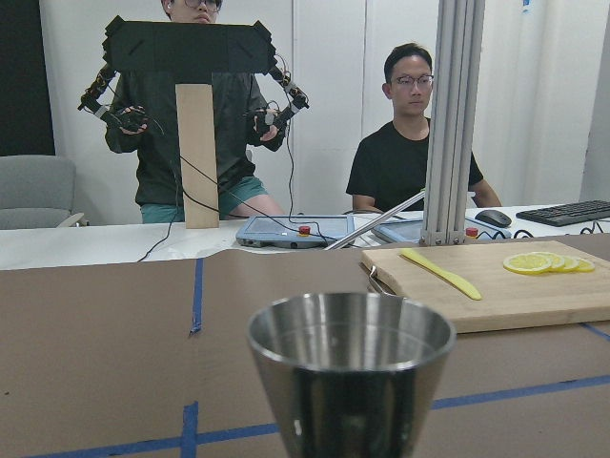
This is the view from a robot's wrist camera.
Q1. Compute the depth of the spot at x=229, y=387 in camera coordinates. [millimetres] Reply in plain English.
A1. The estimated depth of the spot at x=229, y=387 from the camera is 361 mm.

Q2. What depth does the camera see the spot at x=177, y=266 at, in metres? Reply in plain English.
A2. Seen from the camera, the spot at x=177, y=266 lies at a depth of 0.644 m.

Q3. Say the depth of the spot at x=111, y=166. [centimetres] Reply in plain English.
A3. The spot at x=111, y=166 lies at roughly 236.1 cm from the camera.

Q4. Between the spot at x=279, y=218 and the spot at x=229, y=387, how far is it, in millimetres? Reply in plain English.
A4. As the crow flies, the spot at x=229, y=387 to the spot at x=279, y=218 is 906 mm.

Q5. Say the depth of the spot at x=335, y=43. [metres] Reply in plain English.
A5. The distance from the camera to the spot at x=335, y=43 is 2.509 m.

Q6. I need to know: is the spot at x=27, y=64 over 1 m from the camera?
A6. Yes.

